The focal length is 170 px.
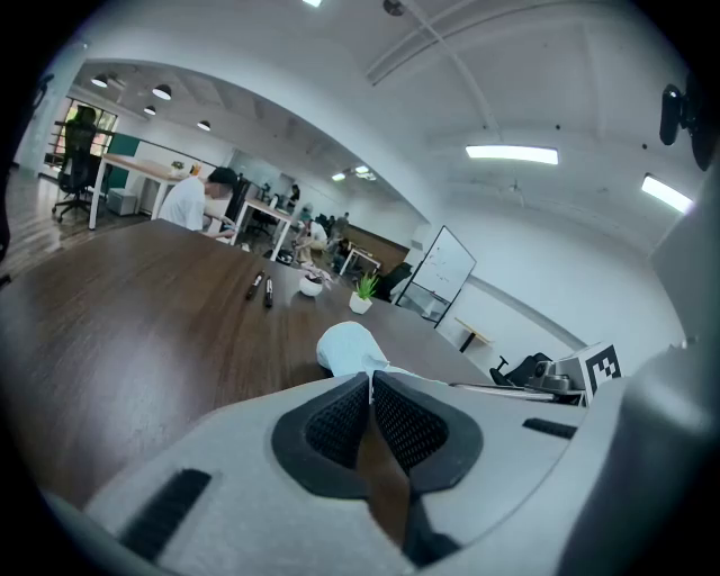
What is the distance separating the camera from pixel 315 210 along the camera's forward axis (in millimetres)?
4654

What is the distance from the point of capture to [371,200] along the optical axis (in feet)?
16.872

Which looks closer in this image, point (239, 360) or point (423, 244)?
point (239, 360)

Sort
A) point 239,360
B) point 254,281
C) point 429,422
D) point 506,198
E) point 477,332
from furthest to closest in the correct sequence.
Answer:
point 506,198
point 477,332
point 254,281
point 239,360
point 429,422

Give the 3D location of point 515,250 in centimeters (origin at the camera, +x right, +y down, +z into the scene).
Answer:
(244.8, -62.2, 224.6)

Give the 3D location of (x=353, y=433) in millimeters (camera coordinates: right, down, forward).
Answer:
(-7, 79, 76)

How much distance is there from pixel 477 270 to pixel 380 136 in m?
2.799

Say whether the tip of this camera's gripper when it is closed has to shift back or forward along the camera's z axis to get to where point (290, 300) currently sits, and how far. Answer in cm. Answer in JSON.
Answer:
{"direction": "forward", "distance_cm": 26.3}

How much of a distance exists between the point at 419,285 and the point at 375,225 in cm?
345.9

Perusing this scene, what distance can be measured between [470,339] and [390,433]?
2.754 m

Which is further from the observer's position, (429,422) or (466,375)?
(466,375)

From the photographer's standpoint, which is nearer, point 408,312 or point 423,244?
point 408,312

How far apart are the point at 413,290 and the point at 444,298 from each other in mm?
559

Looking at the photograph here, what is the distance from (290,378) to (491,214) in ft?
12.394

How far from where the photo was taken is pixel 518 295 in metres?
2.119

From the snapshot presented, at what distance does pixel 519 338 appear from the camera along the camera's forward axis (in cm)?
198.0

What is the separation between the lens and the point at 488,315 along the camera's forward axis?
2.420m

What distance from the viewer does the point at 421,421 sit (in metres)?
0.063

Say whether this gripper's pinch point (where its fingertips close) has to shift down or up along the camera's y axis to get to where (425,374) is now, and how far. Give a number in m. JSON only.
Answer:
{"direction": "down", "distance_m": 0.158}

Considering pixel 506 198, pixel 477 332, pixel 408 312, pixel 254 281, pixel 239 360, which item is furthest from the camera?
pixel 506 198

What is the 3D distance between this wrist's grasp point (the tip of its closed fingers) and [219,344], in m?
0.211

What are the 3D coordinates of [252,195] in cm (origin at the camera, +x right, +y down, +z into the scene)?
(-193.5, -157.1, 234.6)

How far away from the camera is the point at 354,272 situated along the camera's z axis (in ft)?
14.444

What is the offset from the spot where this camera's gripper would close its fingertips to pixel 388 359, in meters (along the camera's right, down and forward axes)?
(0.041, 0.109, 0.256)

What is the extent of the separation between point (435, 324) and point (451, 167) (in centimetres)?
315.2

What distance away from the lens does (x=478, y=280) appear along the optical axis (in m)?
2.667

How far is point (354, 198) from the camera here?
496.2 cm
